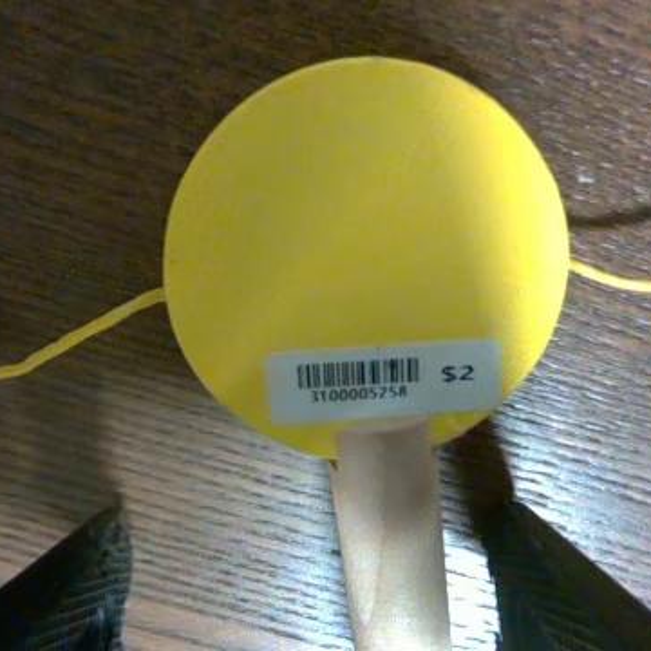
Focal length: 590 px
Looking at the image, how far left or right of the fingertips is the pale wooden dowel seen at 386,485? Estimate: 12 mm to the right.
